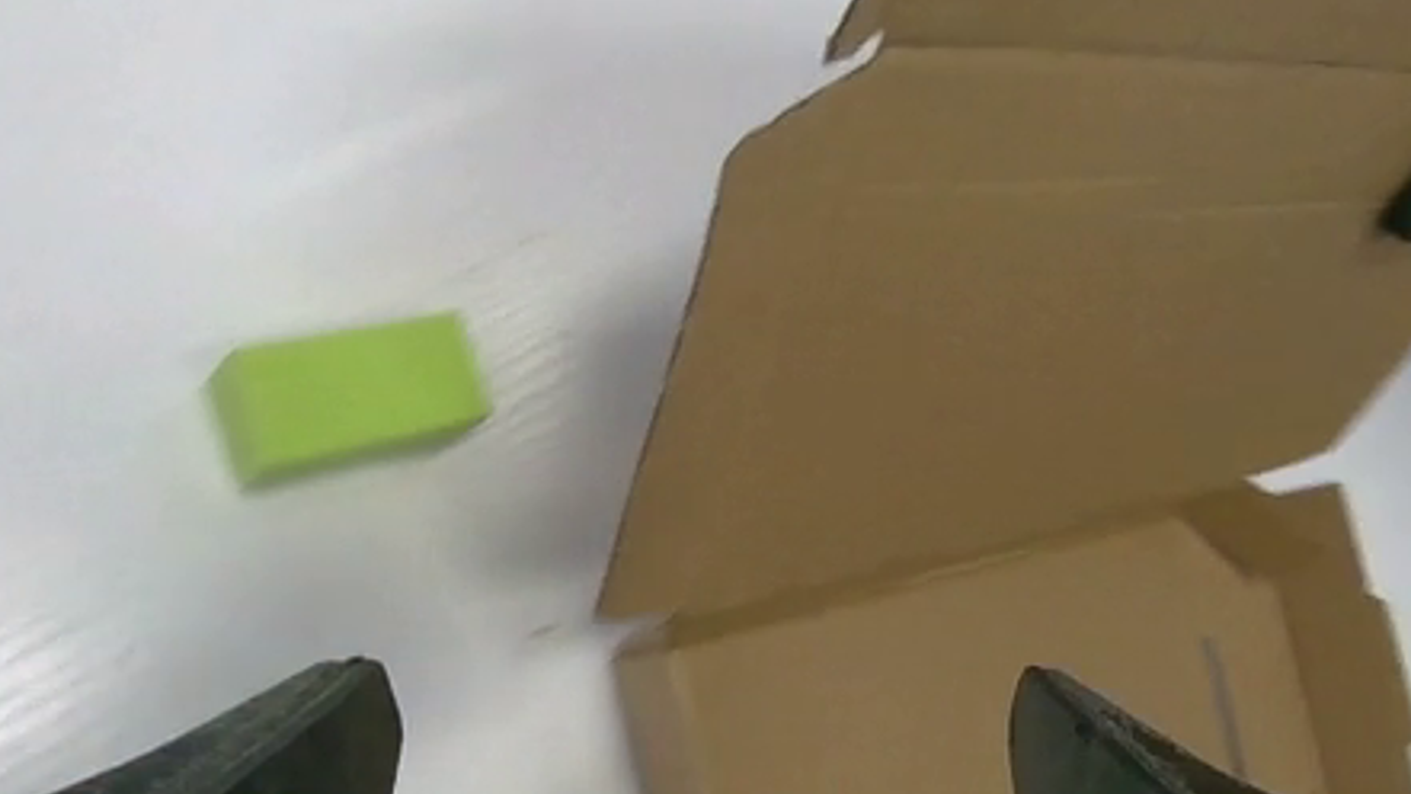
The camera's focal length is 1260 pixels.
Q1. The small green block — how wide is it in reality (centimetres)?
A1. about 2.6 cm

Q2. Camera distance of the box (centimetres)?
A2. about 24.5 cm

